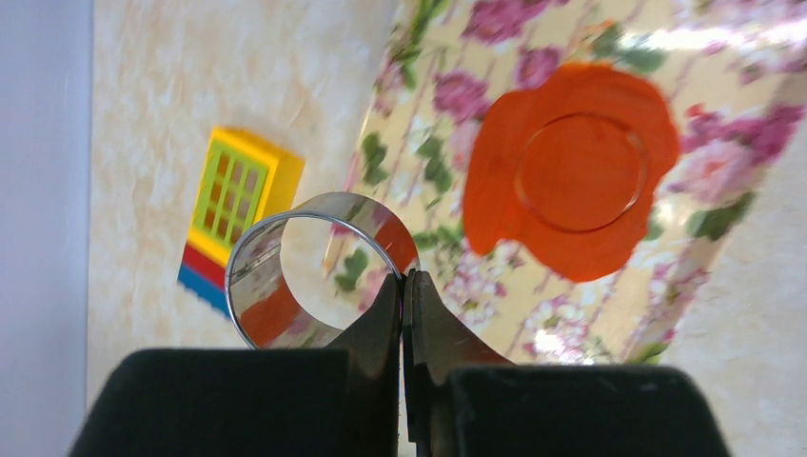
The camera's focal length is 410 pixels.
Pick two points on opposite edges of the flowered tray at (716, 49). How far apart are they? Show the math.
True span ≈ 23.4 cm
Edges: (349, 181), (760, 181)
Apparent span = 760 - 349 = 411 px
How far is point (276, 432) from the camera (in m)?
0.03
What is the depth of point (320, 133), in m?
0.30
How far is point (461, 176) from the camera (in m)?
0.26
